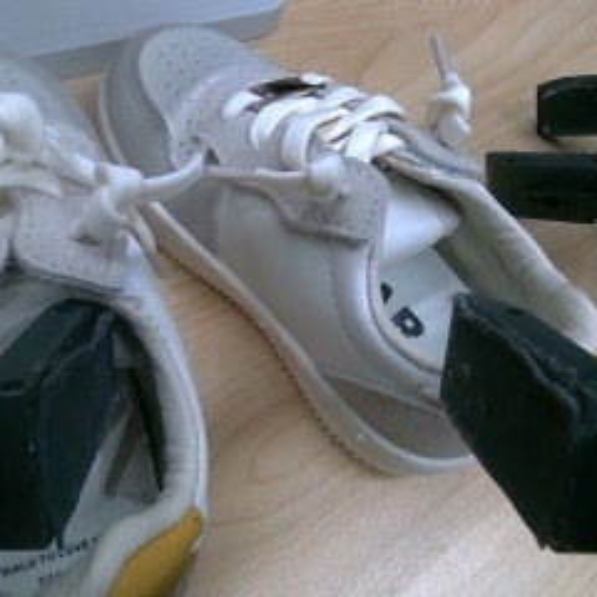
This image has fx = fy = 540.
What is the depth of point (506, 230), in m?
0.133
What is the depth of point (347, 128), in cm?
12.7
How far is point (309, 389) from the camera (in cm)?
15.1
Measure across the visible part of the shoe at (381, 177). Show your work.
Real span ~ 7.6 cm
Edges: (241, 304), (466, 101)
Apparent span = sqrt((466 - 241)**2 + (304 - 101)**2) = 303 px
